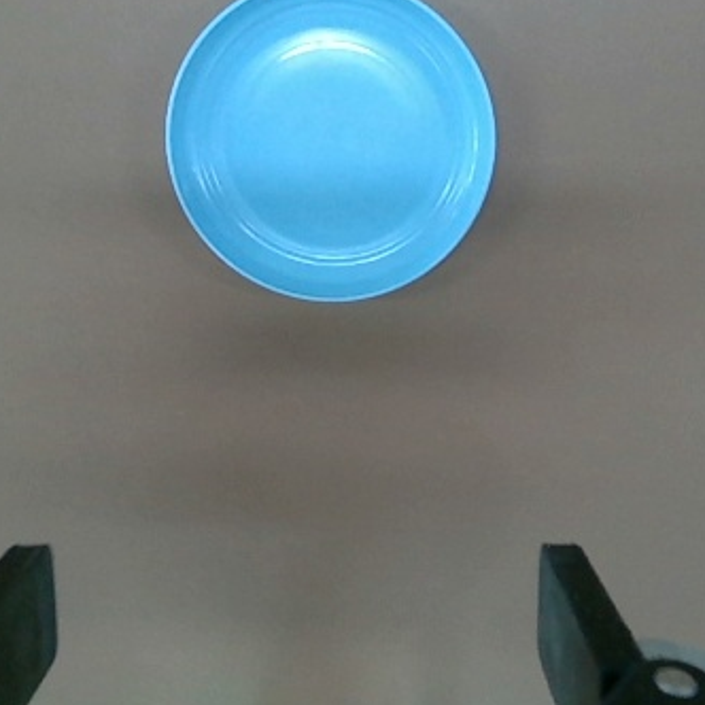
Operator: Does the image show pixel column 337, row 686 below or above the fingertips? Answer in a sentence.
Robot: In the image, pixel column 337, row 686 is below the fingertips.
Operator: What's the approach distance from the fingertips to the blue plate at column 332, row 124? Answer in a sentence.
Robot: Projected onto the approach axis, the distance from the fingertips to the blue plate comes to 35.3 cm.
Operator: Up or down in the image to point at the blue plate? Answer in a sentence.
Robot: The gripper, to aim squarely at the blue plate, must move in the image up.
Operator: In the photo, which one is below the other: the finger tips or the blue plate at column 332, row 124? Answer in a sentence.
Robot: The finger tips appear below the blue plate at column 332, row 124 in the photo.
